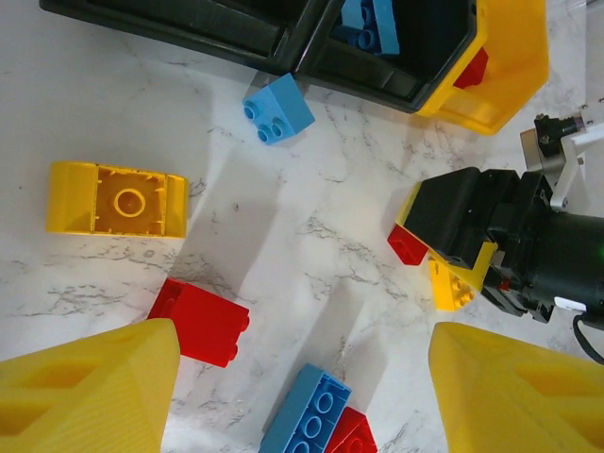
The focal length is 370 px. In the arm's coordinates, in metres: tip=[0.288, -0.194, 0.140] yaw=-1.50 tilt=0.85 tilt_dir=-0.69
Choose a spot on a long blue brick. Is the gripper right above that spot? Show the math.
Long blue brick: at (307, 411)
Where the gripper would land: (171, 295)
Gap right in the image ≈ 0.090 m
Gap up in the image ≈ -0.080 m
Image right, in the arm's axes = (cos(yaw), sin(yaw)) = (cos(-1.50), sin(-1.50)) = (0.071, -0.997)
Image up, in the arm's axes = (-sin(yaw), cos(yaw)) = (0.997, 0.071)
Move = gap right * image right + gap up * image up = 0.090 * (0.071, -0.997) + (-0.080) * (0.997, 0.071) = (-0.073, -0.095) m
Goal = tip + move = (0.288, -0.194) + (-0.073, -0.095) = (0.215, -0.289) m
Length of the move = sqrt((-0.073)^2 + (-0.095)^2) = 0.120 m
Lined up (within 0.02 m)? 0.120 >= 0.02, so no
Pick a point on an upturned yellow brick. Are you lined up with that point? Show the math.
Upturned yellow brick: at (118, 198)
Where the gripper would land: (171, 295)
Gap right in the image ≈ -0.025 m
Gap up in the image ≈ 0.046 m
Image right, in the arm's axes = (cos(yaw), sin(yaw)) = (cos(-1.50), sin(-1.50)) = (0.071, -0.997)
Image up, in the arm's axes = (-sin(yaw), cos(yaw)) = (0.997, 0.071)
Move = gap right * image right + gap up * image up = -0.025 * (0.071, -0.997) + 0.046 * (0.997, 0.071) = (0.044, 0.028) m
Goal = tip + move = (0.288, -0.194) + (0.044, 0.028) = (0.332, -0.166) m
Length of the move = sqrt(0.044^2 + 0.028^2) = 0.052 m
Lined up (within 0.02 m)? 0.052 >= 0.02, so no
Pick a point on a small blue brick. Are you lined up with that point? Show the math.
Small blue brick: at (277, 109)
Where the gripper would land: (171, 295)
Gap right in the image ≈ 0.053 m
Gap up in the image ≈ 0.102 m
Image right, in the arm's axes = (cos(yaw), sin(yaw)) = (cos(-1.50), sin(-1.50)) = (0.071, -0.997)
Image up, in the arm's axes = (-sin(yaw), cos(yaw)) = (0.997, 0.071)
Move = gap right * image right + gap up * image up = 0.053 * (0.071, -0.997) + 0.102 * (0.997, 0.071) = (0.105, -0.046) m
Goal = tip + move = (0.288, -0.194) + (0.105, -0.046) = (0.393, -0.240) m
Length of the move = sqrt(0.105^2 + (-0.046)^2) = 0.115 m
Lined up (within 0.02 m)? 0.115 >= 0.02, so no
